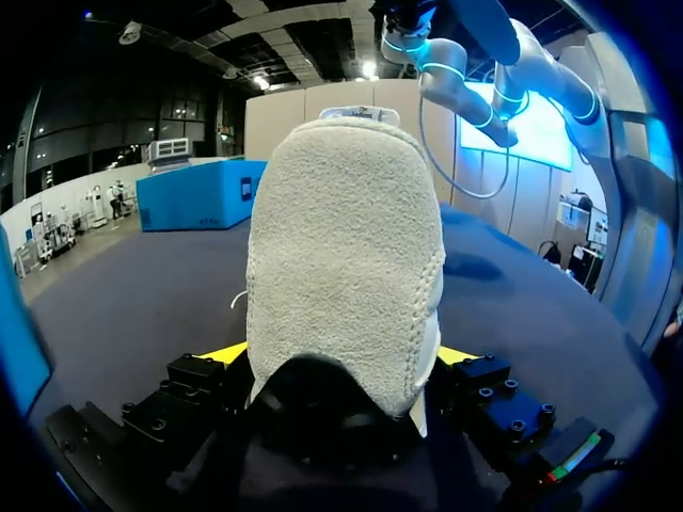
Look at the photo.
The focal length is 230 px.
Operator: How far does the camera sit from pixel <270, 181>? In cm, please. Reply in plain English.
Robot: Seen from the camera, pixel <270, 181> lies at a depth of 6.5 centimeters.
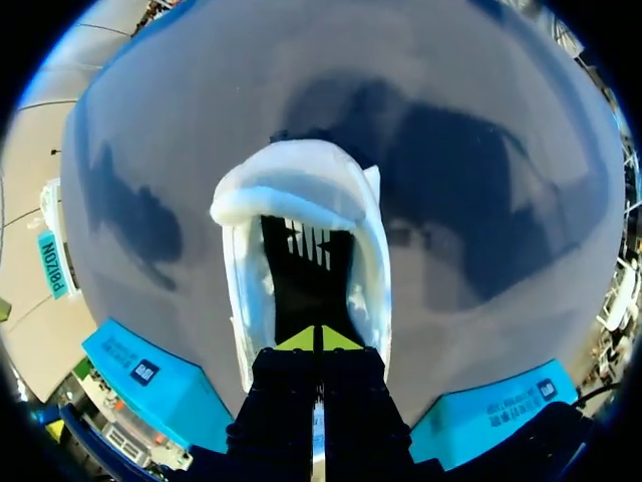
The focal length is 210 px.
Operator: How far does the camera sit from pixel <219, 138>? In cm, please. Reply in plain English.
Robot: Seen from the camera, pixel <219, 138> lies at a depth of 16.5 centimeters.
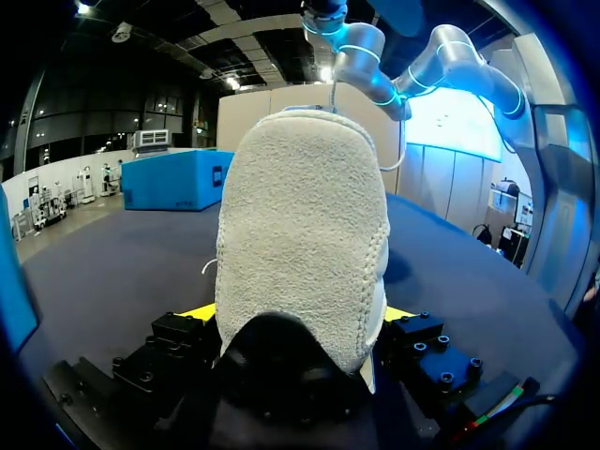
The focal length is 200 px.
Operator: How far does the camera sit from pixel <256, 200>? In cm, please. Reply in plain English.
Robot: Seen from the camera, pixel <256, 200> lies at a depth of 7.6 centimeters.
